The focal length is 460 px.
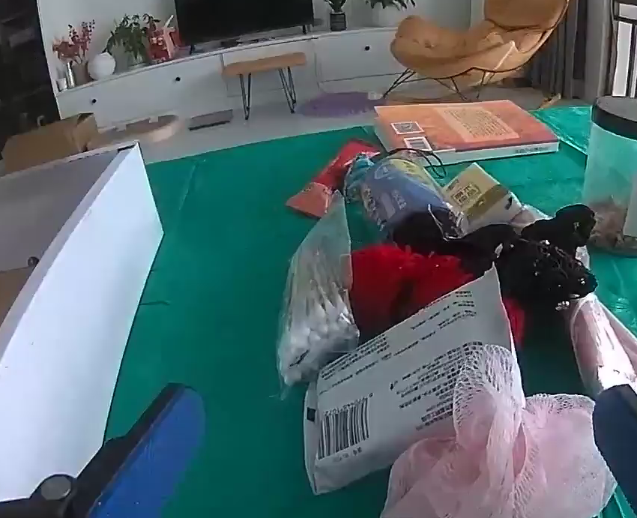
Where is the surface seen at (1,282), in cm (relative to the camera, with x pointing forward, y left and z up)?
(41.0, 34.3, -2.6)

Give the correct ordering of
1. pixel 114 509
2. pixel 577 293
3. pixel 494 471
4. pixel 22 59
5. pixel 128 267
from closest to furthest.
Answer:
pixel 114 509
pixel 494 471
pixel 577 293
pixel 128 267
pixel 22 59

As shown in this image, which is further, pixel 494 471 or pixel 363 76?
pixel 363 76

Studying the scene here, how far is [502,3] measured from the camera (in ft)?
6.84

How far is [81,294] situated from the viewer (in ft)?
0.82

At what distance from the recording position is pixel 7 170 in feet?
8.17

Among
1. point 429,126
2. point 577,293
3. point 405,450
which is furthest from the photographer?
point 429,126

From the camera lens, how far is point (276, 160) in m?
0.57

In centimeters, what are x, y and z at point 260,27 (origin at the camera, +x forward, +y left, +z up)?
(263.7, 41.1, 144.0)

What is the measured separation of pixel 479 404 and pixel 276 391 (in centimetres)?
15.3

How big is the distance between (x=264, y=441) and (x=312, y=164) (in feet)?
1.21

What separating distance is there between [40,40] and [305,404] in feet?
10.78

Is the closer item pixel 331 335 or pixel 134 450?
pixel 134 450

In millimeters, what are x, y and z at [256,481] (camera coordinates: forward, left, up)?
(216, 35, -113)

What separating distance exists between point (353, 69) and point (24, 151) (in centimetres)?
216.2

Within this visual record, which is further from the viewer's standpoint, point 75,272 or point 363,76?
point 363,76

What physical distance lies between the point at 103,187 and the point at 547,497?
31.4cm

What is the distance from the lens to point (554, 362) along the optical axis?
0.23 meters

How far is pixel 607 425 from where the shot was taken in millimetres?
88

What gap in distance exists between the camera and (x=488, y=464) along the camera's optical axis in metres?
0.12

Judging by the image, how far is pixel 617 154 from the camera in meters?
0.28

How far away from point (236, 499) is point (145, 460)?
14.5 centimetres

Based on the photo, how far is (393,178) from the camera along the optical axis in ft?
1.17
